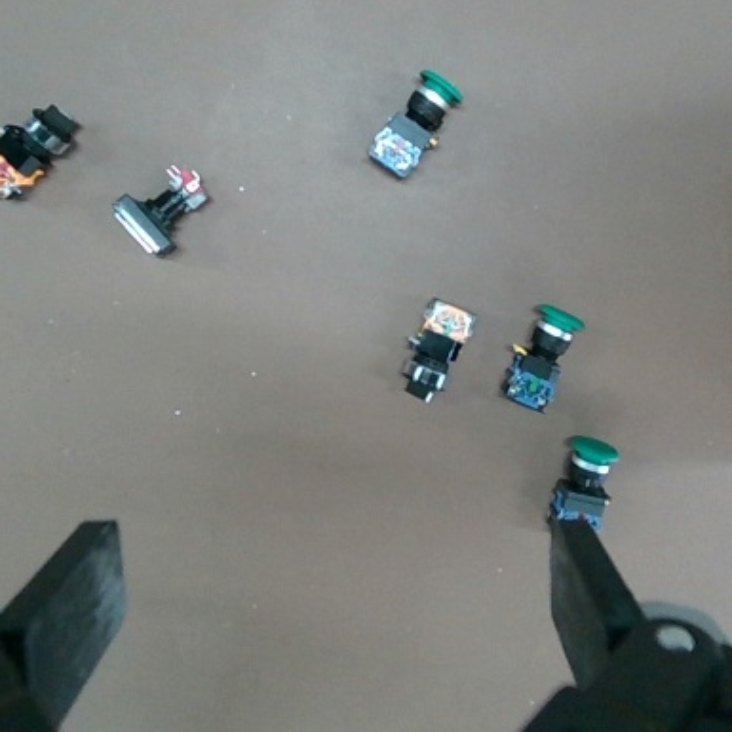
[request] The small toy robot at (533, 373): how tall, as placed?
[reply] Around 1.0 inches.
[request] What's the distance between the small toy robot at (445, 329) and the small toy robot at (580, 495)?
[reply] Around 6.6 inches.
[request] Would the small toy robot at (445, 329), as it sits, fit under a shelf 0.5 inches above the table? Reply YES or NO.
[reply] NO.
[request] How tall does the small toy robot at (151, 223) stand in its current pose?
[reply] Around 1.2 inches.
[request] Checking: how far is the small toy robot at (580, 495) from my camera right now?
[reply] Around 22.5 inches.
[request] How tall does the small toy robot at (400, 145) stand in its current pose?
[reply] Around 1.0 inches.
